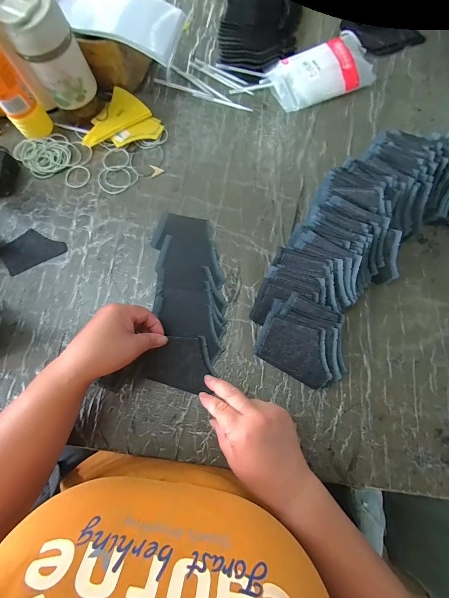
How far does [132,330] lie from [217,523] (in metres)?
0.208

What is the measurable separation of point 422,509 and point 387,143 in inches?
31.50

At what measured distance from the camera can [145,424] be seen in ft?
1.176

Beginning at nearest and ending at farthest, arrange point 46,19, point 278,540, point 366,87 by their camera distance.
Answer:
point 278,540, point 46,19, point 366,87

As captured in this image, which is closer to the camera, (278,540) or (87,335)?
(278,540)

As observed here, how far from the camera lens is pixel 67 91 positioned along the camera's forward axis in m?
0.412

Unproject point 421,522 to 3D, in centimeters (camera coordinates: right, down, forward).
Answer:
(46.1, 52.4, 64.2)

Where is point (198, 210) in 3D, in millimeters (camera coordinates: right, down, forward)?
(-43, -144, 445)

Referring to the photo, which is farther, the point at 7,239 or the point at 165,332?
the point at 7,239

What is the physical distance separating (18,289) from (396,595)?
574 mm

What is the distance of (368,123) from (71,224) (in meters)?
0.523

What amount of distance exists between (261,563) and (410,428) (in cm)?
26.1

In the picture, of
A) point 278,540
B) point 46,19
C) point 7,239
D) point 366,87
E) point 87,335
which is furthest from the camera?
point 366,87

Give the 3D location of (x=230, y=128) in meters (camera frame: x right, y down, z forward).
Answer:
(0.011, -0.301, 0.482)

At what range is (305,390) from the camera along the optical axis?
36.5 centimetres

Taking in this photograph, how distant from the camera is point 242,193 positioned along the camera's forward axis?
44.8 centimetres

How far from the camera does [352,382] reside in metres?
0.366

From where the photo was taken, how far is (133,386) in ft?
1.219

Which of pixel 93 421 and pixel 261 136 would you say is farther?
pixel 261 136

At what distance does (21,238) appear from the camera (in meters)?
0.432

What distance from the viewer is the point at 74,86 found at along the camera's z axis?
41.2 cm

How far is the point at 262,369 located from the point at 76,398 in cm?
22.7

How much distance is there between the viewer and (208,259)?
16.39 inches
